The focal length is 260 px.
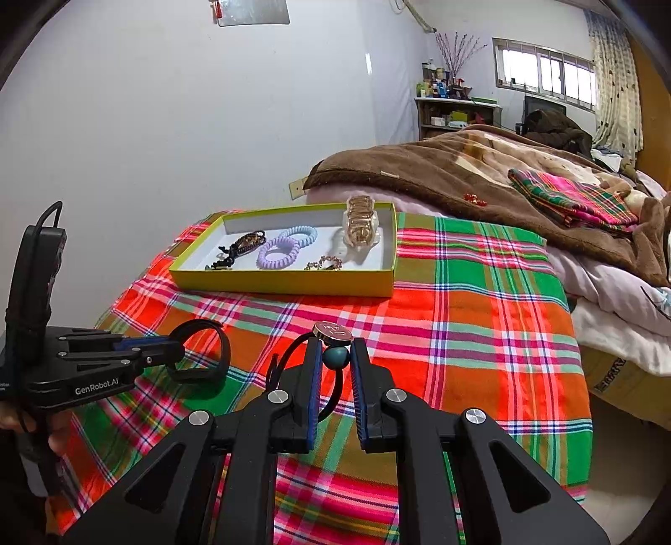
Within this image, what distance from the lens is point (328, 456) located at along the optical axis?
138mm

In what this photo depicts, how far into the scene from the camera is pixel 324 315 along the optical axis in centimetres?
23.5

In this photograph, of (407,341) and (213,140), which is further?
(213,140)

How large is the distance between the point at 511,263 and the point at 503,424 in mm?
193

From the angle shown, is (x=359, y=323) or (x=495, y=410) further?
(x=359, y=323)

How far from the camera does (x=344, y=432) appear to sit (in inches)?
5.94

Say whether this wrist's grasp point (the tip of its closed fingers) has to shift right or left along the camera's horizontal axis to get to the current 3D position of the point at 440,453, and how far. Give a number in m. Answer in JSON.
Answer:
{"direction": "right", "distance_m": 0.026}

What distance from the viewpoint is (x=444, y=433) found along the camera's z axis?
6.2 centimetres

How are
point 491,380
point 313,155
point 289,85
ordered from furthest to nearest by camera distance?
1. point 313,155
2. point 289,85
3. point 491,380

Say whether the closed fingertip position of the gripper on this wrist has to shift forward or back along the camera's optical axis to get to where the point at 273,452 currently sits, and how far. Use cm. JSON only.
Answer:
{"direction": "back", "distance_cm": 7.0}

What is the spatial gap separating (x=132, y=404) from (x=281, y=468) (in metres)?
0.166

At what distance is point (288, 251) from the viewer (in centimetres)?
32.6

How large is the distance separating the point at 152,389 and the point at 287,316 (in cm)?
15.7

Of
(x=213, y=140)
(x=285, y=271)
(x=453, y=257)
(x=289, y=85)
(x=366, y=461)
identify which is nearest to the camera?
(x=366, y=461)

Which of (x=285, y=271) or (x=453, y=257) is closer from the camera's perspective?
(x=285, y=271)

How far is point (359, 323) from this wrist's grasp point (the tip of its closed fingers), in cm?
9.5

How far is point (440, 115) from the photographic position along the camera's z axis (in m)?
1.827

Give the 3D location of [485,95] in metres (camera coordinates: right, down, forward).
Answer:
(1.394, -1.715, 1.603)

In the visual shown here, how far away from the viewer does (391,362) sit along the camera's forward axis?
0.187 meters

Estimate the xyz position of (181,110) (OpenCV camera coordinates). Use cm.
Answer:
(-56.9, -63.9, 68.3)

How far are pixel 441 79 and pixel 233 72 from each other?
195.9 cm

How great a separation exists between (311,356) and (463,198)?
1.671 feet

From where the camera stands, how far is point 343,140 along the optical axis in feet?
4.487

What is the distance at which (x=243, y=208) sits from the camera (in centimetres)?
107.9

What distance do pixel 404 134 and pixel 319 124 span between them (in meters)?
0.971

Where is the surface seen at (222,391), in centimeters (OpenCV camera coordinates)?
(-9.1, 9.0, 18.3)

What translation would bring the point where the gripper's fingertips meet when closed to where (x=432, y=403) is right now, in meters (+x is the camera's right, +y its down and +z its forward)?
(0.066, 0.047, 0.024)
